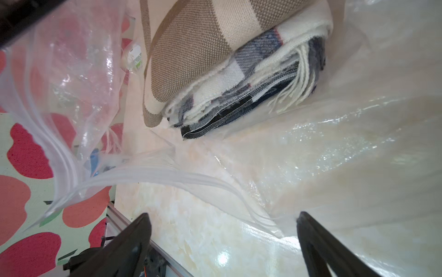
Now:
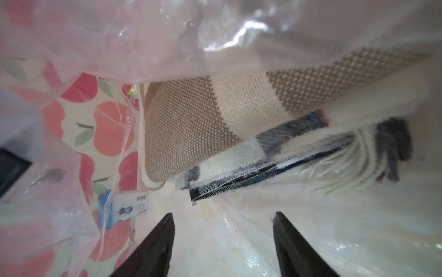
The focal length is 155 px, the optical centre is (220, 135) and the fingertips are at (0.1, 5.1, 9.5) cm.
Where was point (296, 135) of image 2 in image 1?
[265, 57]
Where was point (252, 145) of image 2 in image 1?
[236, 72]
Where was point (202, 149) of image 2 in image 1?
[203, 56]
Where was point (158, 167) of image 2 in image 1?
[165, 81]
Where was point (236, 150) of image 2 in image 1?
[224, 78]
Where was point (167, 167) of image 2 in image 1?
[173, 79]
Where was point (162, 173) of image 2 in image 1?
[168, 86]
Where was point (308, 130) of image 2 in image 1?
[272, 52]
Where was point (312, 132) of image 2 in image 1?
[274, 53]
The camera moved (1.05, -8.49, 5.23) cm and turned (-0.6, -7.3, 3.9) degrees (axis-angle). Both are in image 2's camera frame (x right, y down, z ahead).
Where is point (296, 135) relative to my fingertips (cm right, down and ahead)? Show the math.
In image 1: (265, 57)
Lens distortion: small, but non-square pixels can throw off triangulation
Depth by eye ≈ 10.8 cm
Right of the camera = (x - centre x) × depth / focal length = (296 - 220) × 10.8 / 155 = 5.3 cm
Down from the camera = (y - centre y) × depth / focal length = (135 - 135) × 10.8 / 155 = 0.0 cm
Offset = (right, down, depth) - fingertips = (5.3, 0.0, 10.8) - (0.1, 5.1, 9.5) = (5.2, -5.1, 1.3) cm
Between the fingers? no
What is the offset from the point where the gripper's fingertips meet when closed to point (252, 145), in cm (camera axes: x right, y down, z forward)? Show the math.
In image 1: (236, 72)
Lens distortion: small, but non-square pixels can throw off triangulation
Depth by eye ≈ 13.1 cm
Right of the camera = (x - centre x) × depth / focal length = (252 - 220) × 13.1 / 155 = 2.7 cm
Down from the camera = (y - centre y) × depth / focal length = (145 - 135) × 13.1 / 155 = 0.8 cm
Offset = (right, down, depth) - fingertips = (2.7, 0.8, 13.1) - (0.1, 5.1, 9.5) = (2.6, -4.3, 3.6) cm
Between the fingers? no
